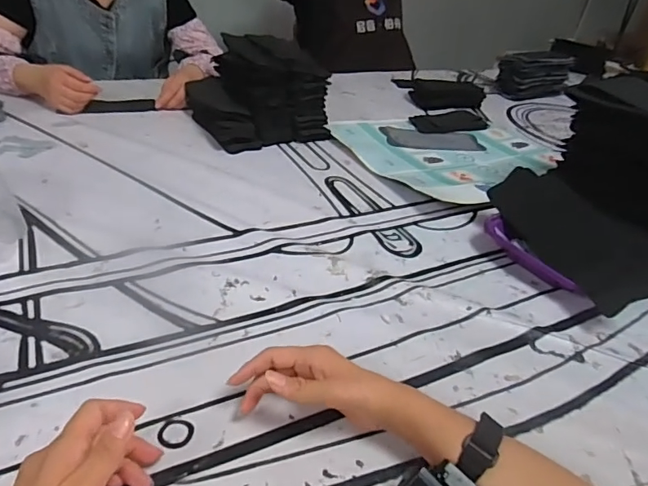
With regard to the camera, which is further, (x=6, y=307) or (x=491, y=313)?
(x=491, y=313)

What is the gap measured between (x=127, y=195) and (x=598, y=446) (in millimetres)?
670

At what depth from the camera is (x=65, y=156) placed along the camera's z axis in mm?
796

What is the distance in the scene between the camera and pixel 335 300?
1.944ft

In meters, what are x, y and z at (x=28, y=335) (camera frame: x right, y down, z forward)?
(-0.303, 0.095, 0.498)

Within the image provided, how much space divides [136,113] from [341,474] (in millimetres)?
807

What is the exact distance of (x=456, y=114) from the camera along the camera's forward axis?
1121mm

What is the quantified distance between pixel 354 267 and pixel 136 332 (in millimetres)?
282

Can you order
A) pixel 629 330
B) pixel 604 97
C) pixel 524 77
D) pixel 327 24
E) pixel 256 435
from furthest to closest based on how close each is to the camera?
pixel 327 24 → pixel 524 77 → pixel 604 97 → pixel 629 330 → pixel 256 435

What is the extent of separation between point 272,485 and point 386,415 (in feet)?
0.364

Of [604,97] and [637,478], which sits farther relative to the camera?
[604,97]

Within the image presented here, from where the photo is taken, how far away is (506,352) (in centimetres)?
56.0

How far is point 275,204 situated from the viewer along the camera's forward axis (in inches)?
30.17

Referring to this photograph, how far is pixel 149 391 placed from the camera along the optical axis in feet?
1.485

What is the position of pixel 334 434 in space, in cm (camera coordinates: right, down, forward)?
(0.9, 17.7, 44.9)

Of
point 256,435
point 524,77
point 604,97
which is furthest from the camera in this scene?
point 524,77

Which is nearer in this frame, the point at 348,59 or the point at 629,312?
the point at 629,312

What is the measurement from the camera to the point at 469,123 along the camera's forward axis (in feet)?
3.625

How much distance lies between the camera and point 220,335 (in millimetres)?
530

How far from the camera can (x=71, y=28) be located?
43.81 inches

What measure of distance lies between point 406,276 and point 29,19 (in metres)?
1.036

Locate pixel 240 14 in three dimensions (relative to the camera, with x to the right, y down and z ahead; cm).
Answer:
(-39.0, -106.8, 226.1)

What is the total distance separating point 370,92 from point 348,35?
0.418 meters
